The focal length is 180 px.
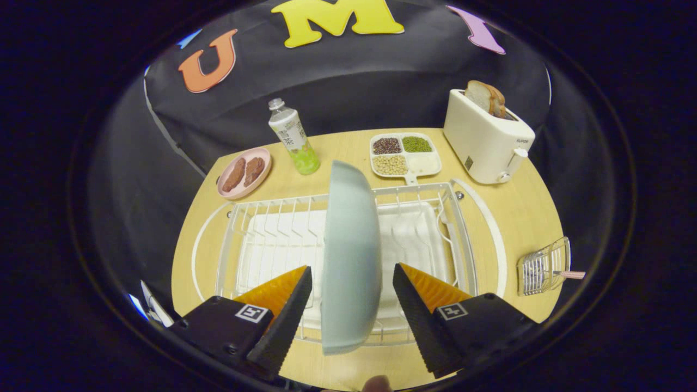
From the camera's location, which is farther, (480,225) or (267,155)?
(267,155)

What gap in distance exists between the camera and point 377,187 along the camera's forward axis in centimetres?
37.2

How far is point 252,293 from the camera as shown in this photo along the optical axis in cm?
8.8

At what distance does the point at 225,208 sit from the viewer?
418 millimetres

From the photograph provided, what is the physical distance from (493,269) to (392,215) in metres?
0.24

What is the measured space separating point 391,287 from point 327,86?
2.017 feet

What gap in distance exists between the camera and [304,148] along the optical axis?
35.7 cm

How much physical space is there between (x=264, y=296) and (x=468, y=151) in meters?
0.45

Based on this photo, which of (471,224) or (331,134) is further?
(331,134)

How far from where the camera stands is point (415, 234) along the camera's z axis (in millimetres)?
294

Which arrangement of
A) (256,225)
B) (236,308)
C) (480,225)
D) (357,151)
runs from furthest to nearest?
(357,151)
(256,225)
(480,225)
(236,308)

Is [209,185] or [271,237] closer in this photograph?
[271,237]

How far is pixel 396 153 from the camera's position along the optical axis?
41.2 centimetres

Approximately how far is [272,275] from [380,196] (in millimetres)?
280

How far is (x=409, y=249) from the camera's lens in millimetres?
281

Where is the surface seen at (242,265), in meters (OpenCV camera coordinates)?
(-0.242, 0.163, 0.300)

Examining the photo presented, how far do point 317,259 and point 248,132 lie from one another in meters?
0.63

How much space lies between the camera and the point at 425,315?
0.07 meters

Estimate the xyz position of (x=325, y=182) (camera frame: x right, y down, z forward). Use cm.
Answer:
(-6.4, -4.8, 39.9)

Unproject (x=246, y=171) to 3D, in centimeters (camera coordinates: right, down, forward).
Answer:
(-32.3, -10.1, 45.4)

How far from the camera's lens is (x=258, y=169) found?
449 millimetres

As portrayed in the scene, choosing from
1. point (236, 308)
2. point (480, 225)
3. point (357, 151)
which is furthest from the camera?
point (357, 151)

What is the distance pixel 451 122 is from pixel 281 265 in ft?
1.82
